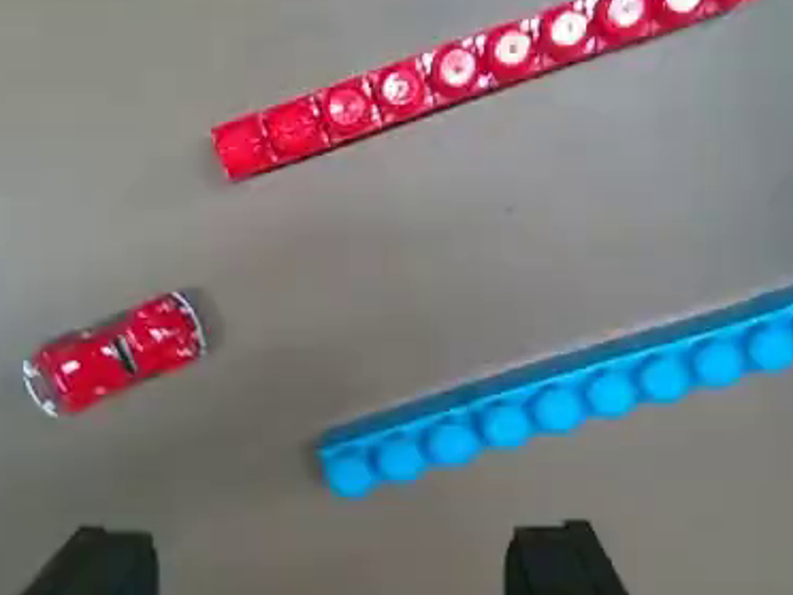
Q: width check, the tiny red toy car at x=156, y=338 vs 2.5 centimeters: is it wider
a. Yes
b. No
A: a. Yes
